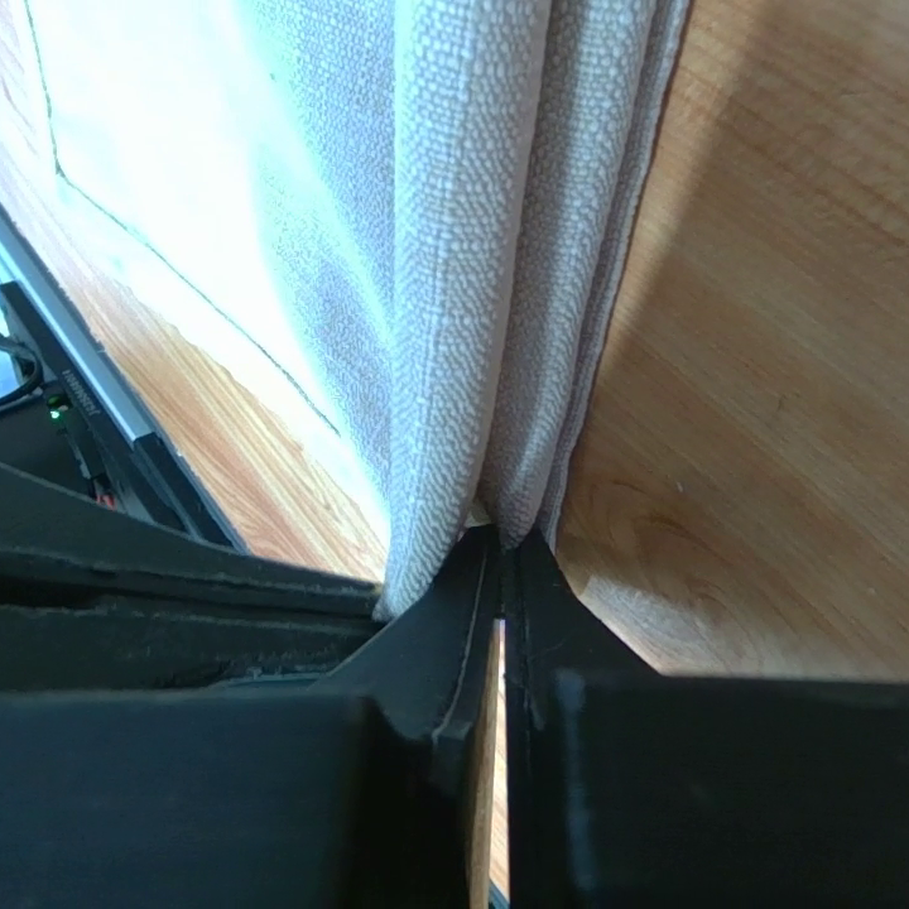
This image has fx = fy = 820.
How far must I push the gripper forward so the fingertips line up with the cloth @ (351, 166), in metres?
0.050
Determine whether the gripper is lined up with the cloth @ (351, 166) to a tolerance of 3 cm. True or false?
False
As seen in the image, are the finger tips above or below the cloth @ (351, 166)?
Below
